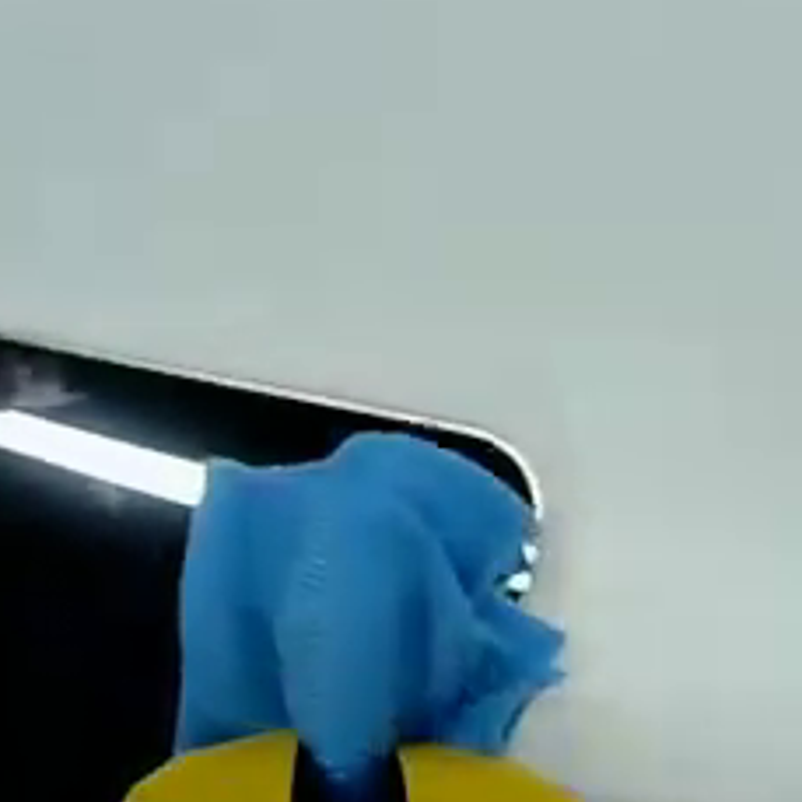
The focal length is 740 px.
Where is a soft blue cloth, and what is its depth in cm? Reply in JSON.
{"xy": [351, 618], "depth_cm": 10.6}
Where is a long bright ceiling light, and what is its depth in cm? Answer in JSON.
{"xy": [124, 464], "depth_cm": 16.3}
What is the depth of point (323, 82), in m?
0.199
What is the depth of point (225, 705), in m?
0.117
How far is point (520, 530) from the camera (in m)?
0.119
